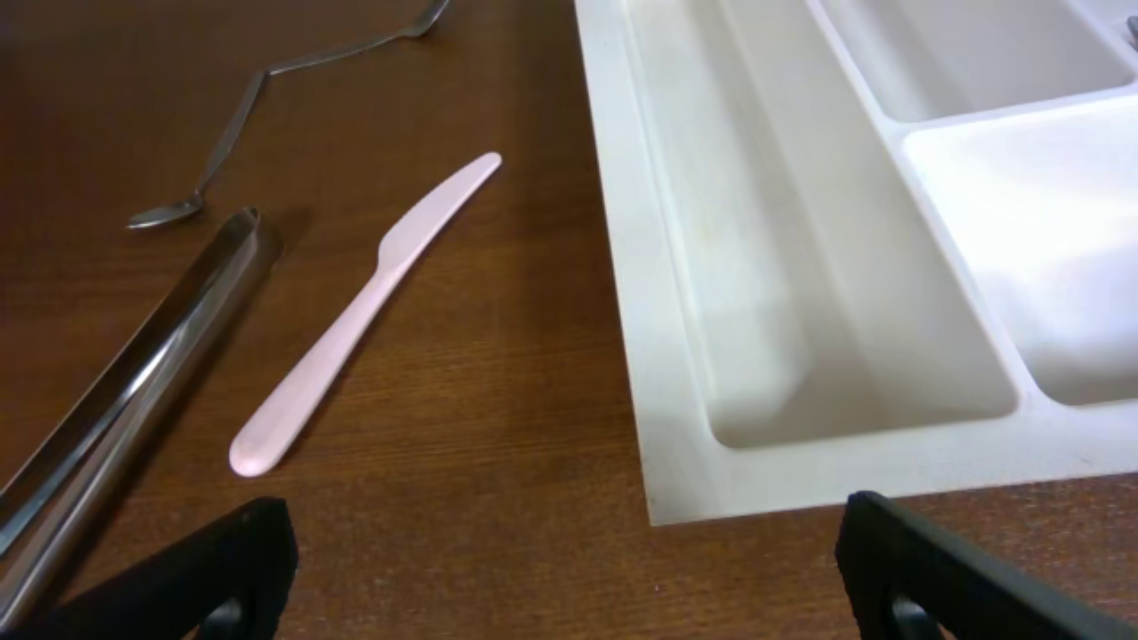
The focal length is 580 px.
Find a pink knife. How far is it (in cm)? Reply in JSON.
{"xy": [258, 447], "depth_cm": 21.5}
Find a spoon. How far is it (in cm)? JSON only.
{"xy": [164, 214], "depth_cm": 29.6}
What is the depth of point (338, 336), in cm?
23.6
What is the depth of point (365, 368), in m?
0.23
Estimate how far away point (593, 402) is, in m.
0.21
